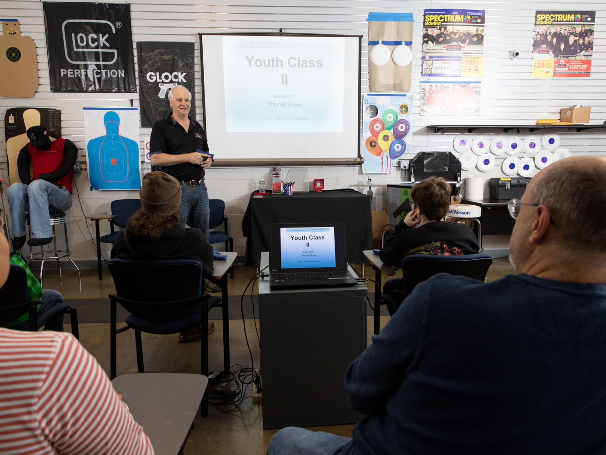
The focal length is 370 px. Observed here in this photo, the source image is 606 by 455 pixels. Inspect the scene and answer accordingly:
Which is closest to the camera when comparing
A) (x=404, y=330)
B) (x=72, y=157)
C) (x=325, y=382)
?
(x=404, y=330)

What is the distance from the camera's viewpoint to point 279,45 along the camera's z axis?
443 centimetres

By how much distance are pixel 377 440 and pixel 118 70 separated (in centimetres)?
488

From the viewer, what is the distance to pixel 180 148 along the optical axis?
349 centimetres

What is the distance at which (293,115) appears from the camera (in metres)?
4.59

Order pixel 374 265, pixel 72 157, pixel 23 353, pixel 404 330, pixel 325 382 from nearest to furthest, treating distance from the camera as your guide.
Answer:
1. pixel 23 353
2. pixel 404 330
3. pixel 325 382
4. pixel 374 265
5. pixel 72 157

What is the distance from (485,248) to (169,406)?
192 inches

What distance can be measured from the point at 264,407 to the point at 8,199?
3.69m

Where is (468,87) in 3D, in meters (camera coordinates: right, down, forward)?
(2.09, -1.78, 4.63)

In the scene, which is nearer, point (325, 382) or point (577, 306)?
point (577, 306)

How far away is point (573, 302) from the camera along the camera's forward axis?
1.91 ft

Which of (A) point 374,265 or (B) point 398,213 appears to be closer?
(A) point 374,265

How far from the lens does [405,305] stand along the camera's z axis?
2.28ft

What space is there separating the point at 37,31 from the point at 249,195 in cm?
304

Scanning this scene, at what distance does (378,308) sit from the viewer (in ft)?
7.49

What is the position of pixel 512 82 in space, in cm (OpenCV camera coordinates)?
(269, -186, 467)

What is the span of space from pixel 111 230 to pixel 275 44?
9.69 ft

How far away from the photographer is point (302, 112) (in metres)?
4.59

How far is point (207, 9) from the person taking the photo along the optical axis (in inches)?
171

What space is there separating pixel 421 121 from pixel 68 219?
15.1ft

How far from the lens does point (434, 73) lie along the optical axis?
4.61 metres

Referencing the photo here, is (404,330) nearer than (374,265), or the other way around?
(404,330)

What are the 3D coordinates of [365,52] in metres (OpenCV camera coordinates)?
(0.77, -2.16, 4.54)
